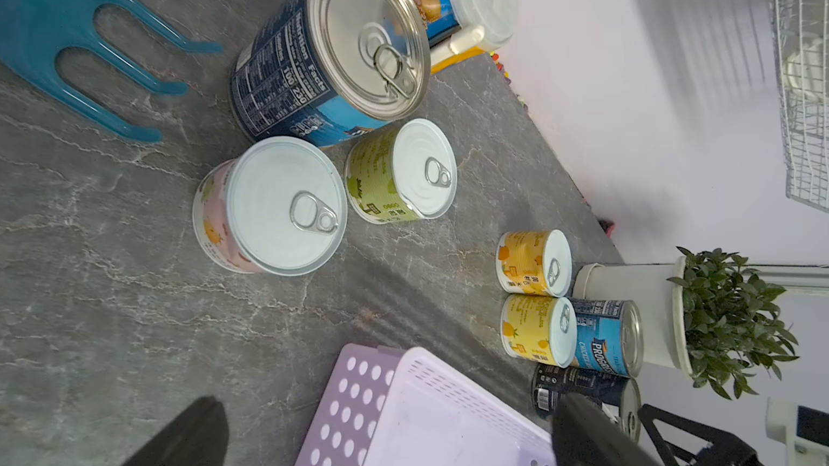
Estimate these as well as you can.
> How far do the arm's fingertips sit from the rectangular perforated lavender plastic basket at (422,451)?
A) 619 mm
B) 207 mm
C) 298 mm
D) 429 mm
C
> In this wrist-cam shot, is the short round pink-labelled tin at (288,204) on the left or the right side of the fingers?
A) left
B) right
A
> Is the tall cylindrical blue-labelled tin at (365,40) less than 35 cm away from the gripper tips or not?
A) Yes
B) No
A
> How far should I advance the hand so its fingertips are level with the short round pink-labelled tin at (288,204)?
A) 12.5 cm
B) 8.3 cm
A
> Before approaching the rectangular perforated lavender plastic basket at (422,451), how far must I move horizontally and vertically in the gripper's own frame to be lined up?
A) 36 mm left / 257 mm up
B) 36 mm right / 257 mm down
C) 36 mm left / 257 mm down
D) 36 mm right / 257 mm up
B
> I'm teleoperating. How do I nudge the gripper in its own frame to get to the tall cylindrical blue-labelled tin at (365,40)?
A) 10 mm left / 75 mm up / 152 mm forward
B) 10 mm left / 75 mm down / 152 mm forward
A
